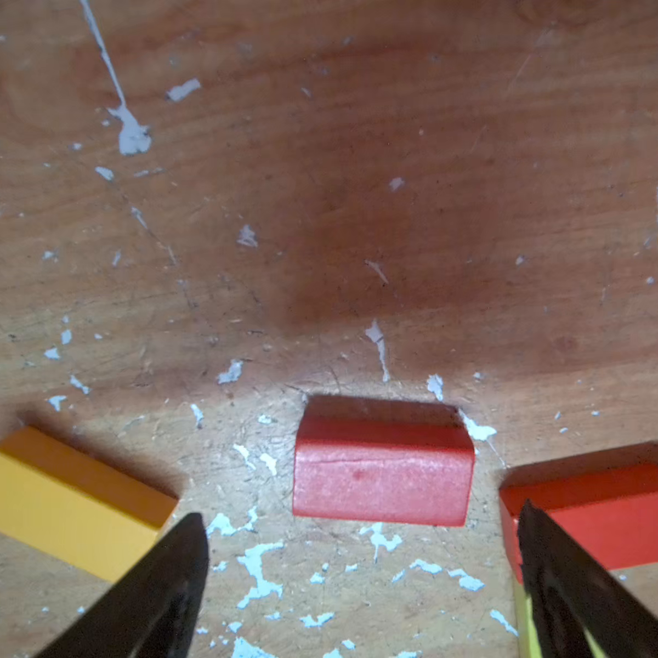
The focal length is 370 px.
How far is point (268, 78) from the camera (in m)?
0.111
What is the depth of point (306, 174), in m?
0.117
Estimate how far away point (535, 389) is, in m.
0.133
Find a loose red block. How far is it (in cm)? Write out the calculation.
Pixel: (380, 476)
Endpoints: (294, 461), (472, 476)
Size in pixels = √((472 − 294)² + (476 − 461)²) = 179 px
Real size ≈ 6.0 cm
Distance from the camera = focal length × real size / size in pixels = 370 × 6.0 / 179 = 12.4 cm
